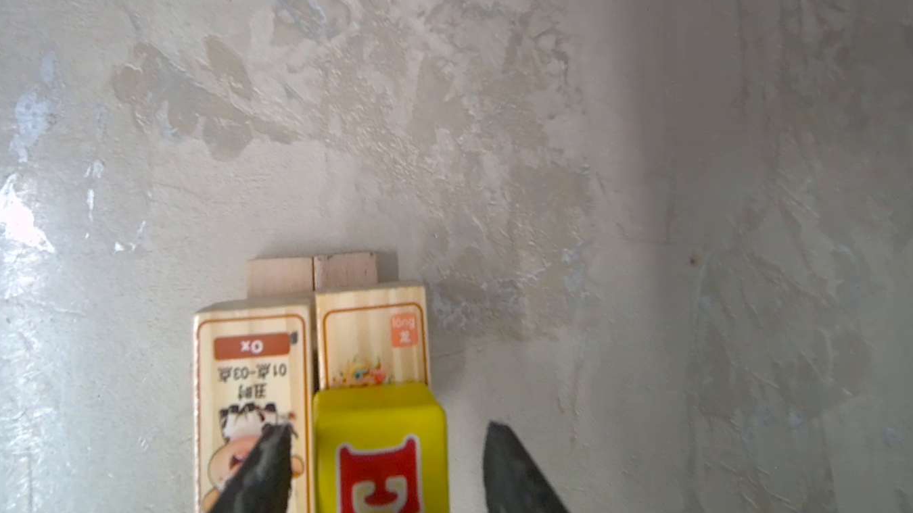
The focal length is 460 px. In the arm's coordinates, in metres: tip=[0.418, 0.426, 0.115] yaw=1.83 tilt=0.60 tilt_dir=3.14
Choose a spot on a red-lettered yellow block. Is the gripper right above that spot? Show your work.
Red-lettered yellow block: at (379, 426)
Going straight down, the gripper lands at: (381, 453)
Gap right in the image ≈ -0.001 m
Gap up in the image ≈ 0.005 m
Image right, in the arm's axes = (cos(yaw), sin(yaw)) = (cos(1.83), sin(1.83)) = (-0.256, 0.967)
Image up, in the arm's axes = (-sin(yaw), cos(yaw)) = (-0.967, -0.256)
Move = gap right * image right + gap up * image up = -0.001 * (-0.256, 0.967) + 0.005 * (-0.967, -0.256) = (-0.005, -0.002) m
Goal = tip + move = (0.418, 0.426) + (-0.005, -0.002) = (0.413, 0.424) m
Length of the move = sqrt((-0.005)^2 + (-0.002)^2) = 0.005 m
Lined up (within 0.02 m)? 0.005 < 0.02, so yes
